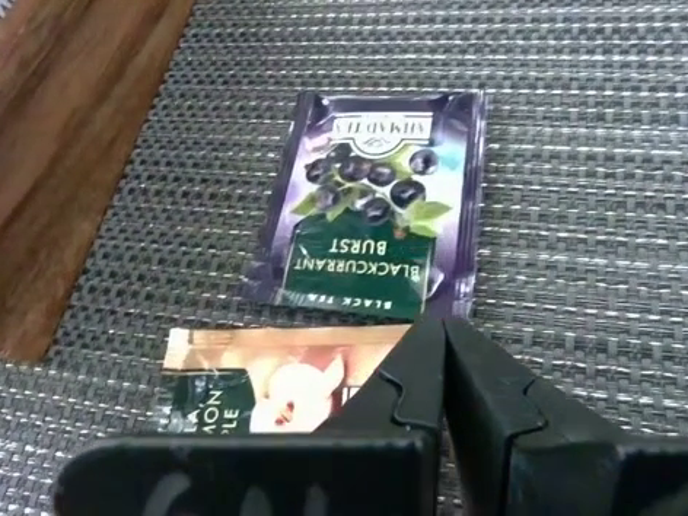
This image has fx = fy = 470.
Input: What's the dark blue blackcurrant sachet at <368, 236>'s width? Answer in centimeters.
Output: 6.4 cm.
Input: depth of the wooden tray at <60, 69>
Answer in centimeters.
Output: 14.2 cm.
